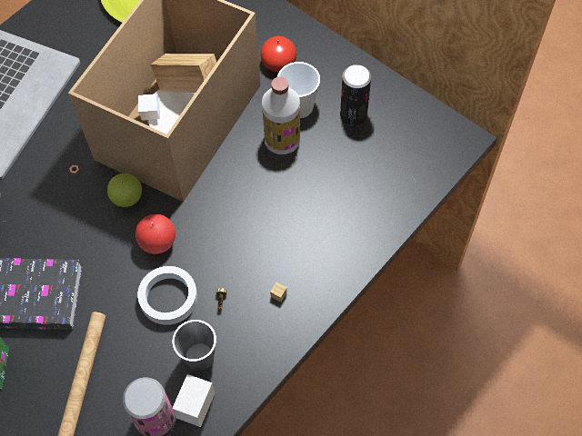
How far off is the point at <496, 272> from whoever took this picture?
The depth of the point at <496, 272> is 2.30 m.
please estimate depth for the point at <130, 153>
In this image, the depth of the point at <130, 153> is roughly 1.65 m.
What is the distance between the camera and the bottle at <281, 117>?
The estimated depth of the bottle at <281, 117> from the camera is 1.65 m.
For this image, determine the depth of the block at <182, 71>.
The camera's distance to the block at <182, 71> comes out to 1.72 m.
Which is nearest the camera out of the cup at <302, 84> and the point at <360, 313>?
Between the point at <360, 313> and the cup at <302, 84>, the nearer to the camera turns out to be the cup at <302, 84>.
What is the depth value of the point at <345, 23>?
The estimated depth of the point at <345, 23> from the camera is 1.85 m.
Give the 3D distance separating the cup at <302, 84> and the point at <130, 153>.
distance from the cup at <302, 84> to the point at <130, 153> is roughly 0.37 m
